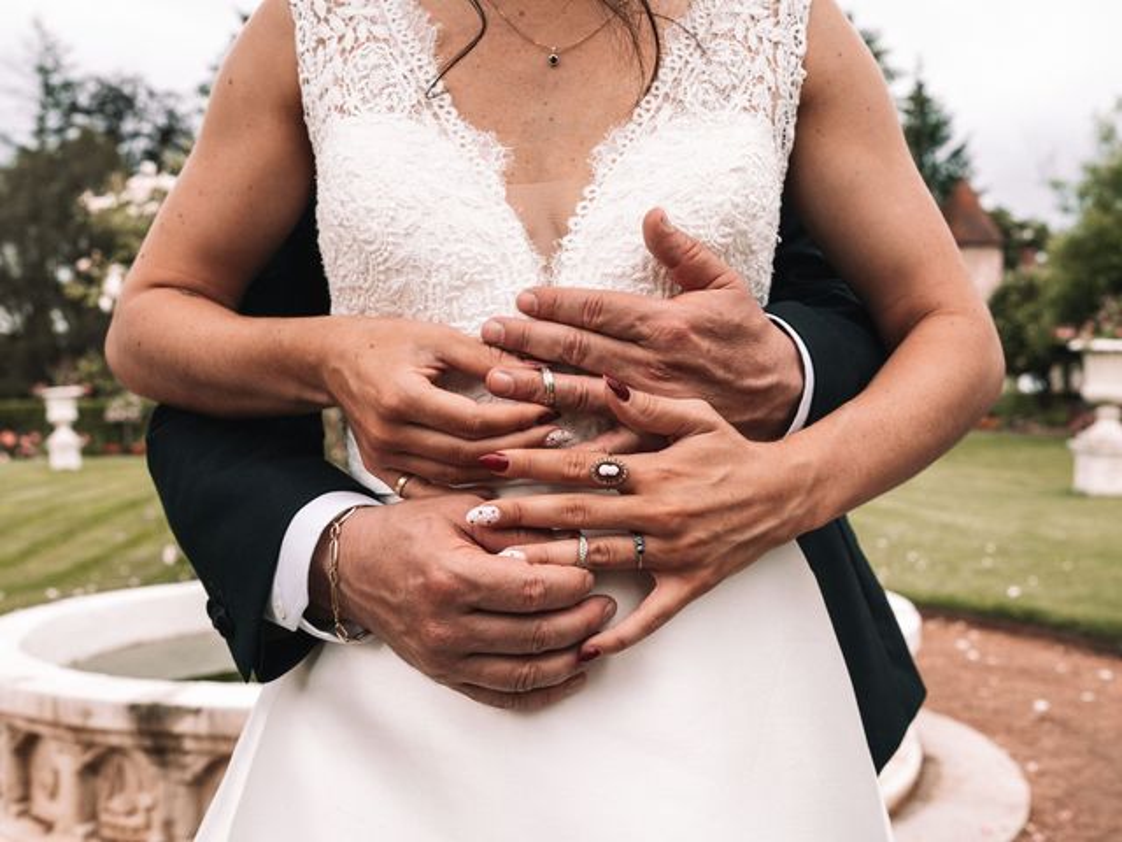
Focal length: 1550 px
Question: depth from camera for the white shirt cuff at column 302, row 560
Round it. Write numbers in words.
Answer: thirty-eight inches

